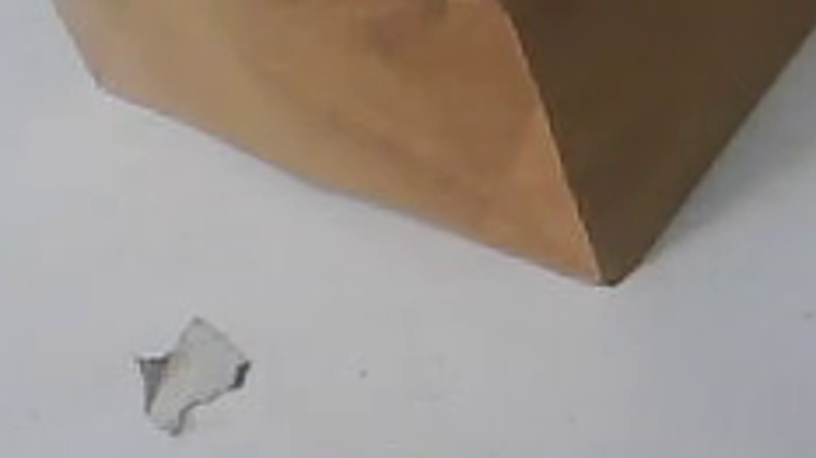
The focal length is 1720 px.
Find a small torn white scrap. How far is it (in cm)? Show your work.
Pixel: (204, 365)
Edges: (145, 407), (228, 343)
Apparent size = √((228 − 145)² + (407 − 343)²) = 105 px
Actual size ≈ 1.9 cm
Depth = focal length × actual size / apparent size = 1720 × 1.9 / 105 = 31.1 cm
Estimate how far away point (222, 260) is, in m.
0.34
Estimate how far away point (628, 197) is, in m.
0.30
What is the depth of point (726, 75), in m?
0.31
